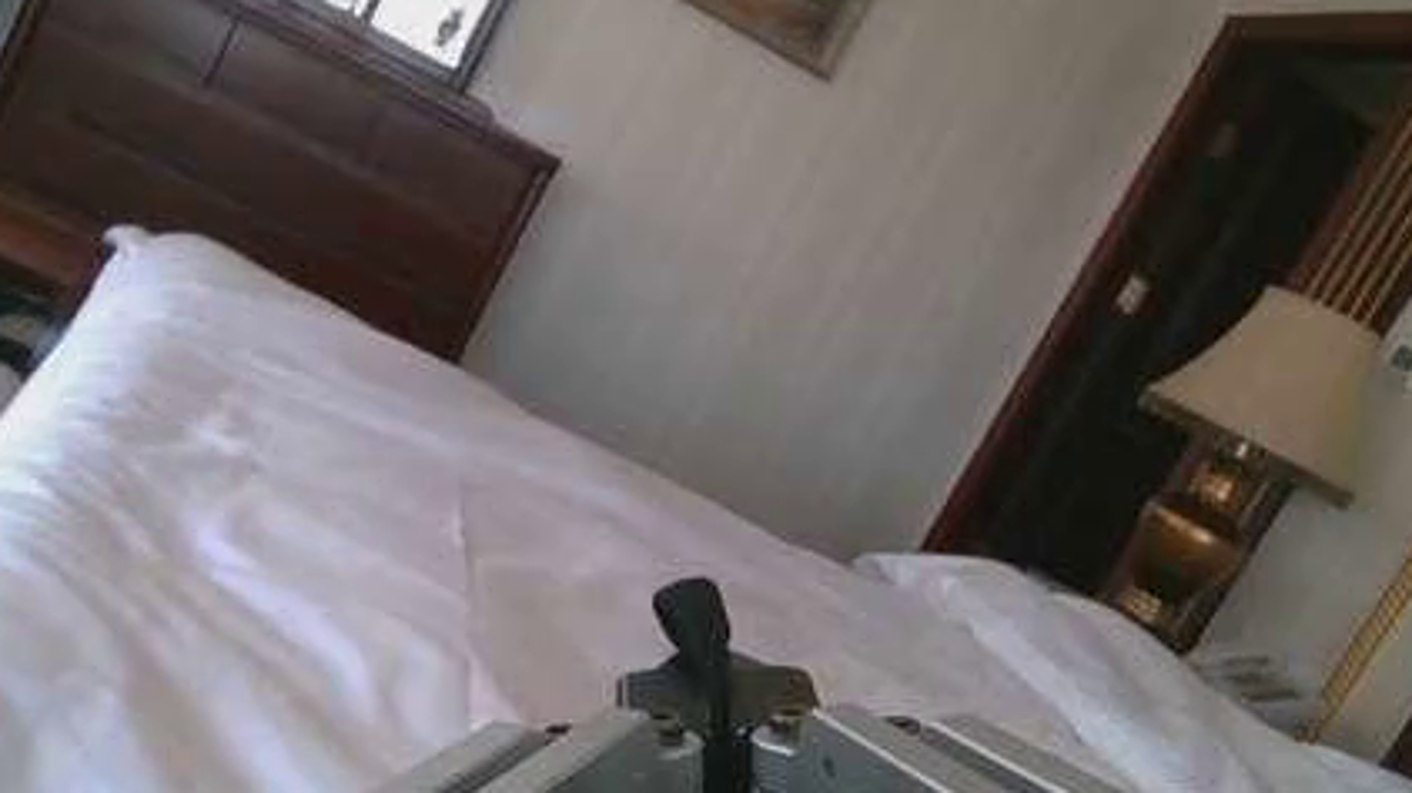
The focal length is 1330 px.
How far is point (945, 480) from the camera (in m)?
3.91
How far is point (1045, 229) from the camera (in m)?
3.76
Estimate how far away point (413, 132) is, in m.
2.92
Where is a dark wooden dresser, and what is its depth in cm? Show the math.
Position in the image: (162, 95)
Opposite edges: (11, 39), (517, 233)
Apparent span = √((517 − 11)² + (233 − 39)²) = 542 px
Real span ≈ 112.9 cm
Depth = focal length × real span / apparent span = 1330 × 112.9 / 542 = 277.0 cm
